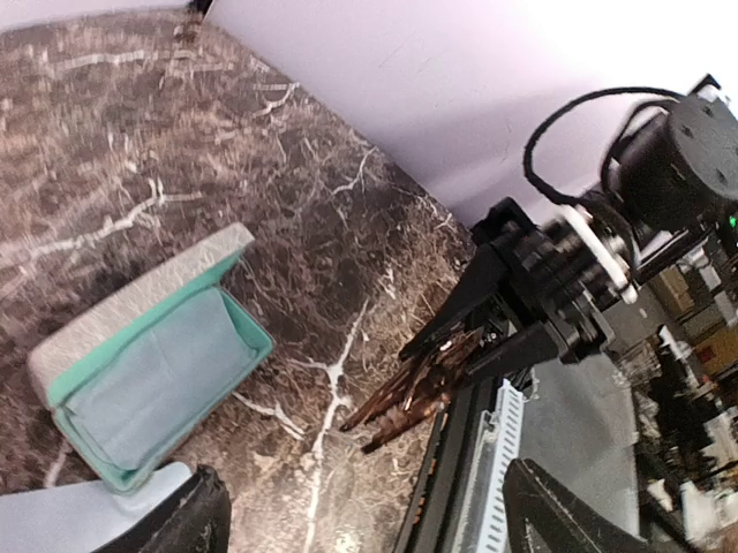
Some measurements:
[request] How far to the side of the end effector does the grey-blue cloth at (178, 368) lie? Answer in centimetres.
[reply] 12.6 to the left
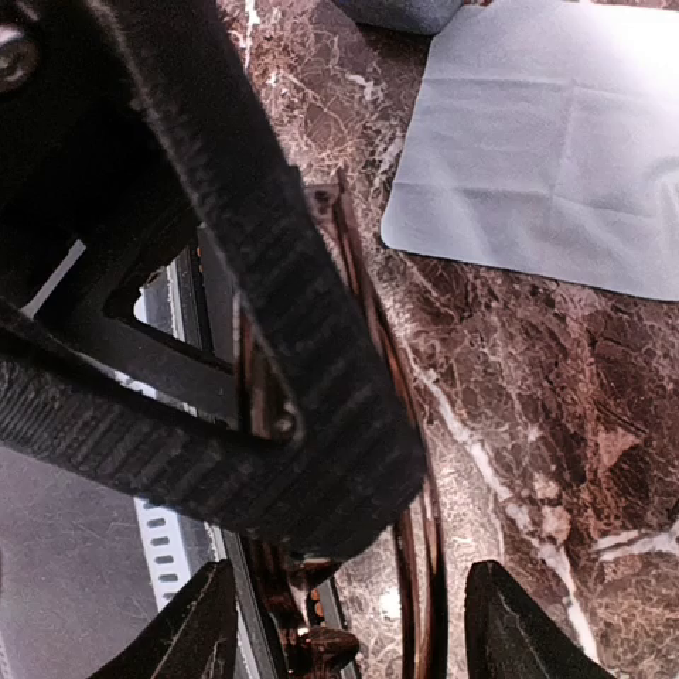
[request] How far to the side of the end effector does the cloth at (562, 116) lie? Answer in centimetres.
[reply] 8.7 to the right
